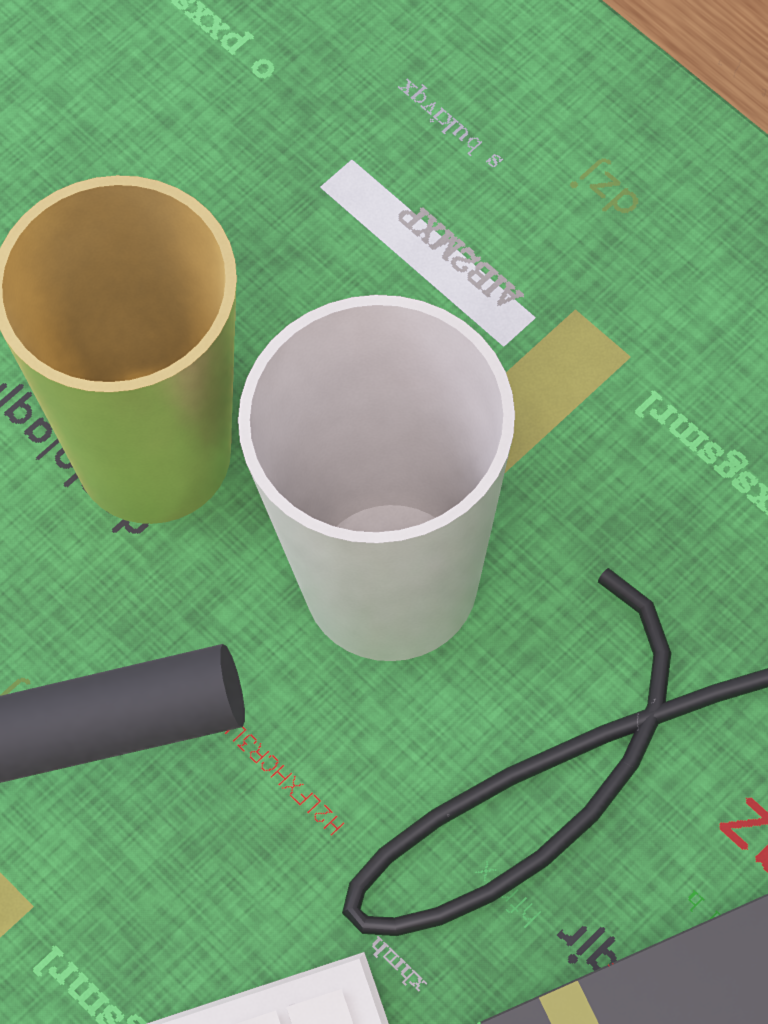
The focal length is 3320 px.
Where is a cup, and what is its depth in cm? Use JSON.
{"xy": [380, 460], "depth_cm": 96.9}
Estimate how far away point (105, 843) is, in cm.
95.4
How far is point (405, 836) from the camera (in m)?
0.946
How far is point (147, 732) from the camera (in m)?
0.844
